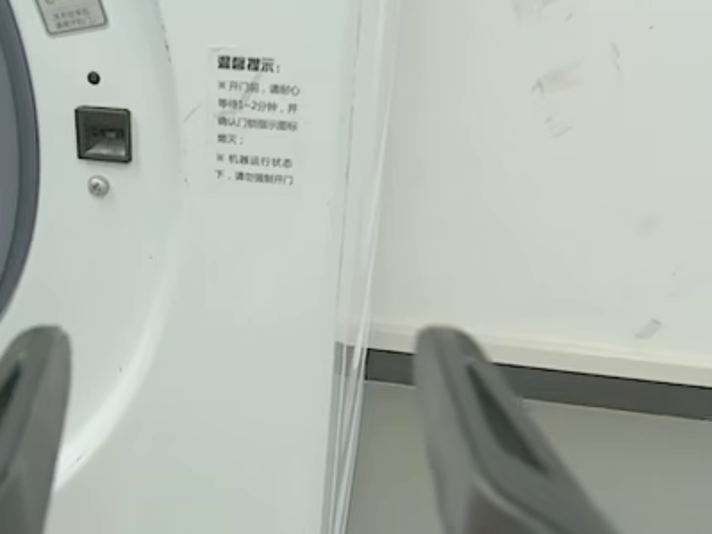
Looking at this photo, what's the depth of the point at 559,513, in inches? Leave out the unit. 3.4
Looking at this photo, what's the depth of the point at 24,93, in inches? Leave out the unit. 13.4
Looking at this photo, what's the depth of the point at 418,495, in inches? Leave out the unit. 34.7
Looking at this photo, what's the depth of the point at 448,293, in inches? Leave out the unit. 39.4
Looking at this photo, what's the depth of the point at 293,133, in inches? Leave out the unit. 12.5
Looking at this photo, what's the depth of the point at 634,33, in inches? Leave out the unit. 34.3
